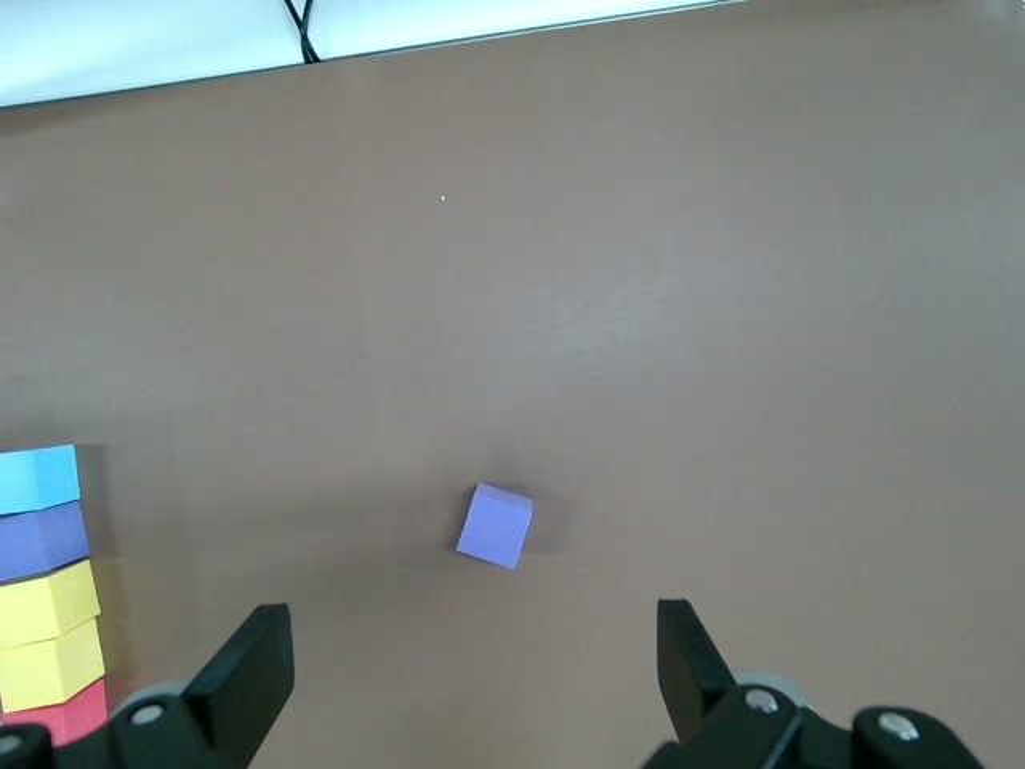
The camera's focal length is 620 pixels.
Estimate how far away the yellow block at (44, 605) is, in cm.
61.0
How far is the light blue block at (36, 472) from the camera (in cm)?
62.0
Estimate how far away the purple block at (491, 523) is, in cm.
59.9
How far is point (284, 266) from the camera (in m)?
0.657
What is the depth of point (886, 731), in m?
0.094
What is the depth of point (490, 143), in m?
0.651
